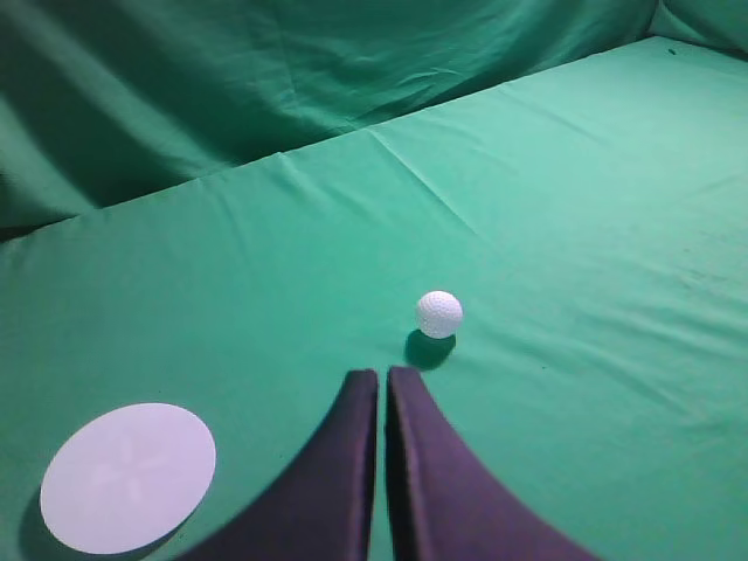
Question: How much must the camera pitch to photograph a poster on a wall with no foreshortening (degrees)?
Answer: 41°

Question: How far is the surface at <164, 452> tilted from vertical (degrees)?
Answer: 84°

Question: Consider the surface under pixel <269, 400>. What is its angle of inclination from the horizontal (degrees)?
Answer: 0°

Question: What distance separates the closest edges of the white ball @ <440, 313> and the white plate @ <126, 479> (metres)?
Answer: 0.18 meters

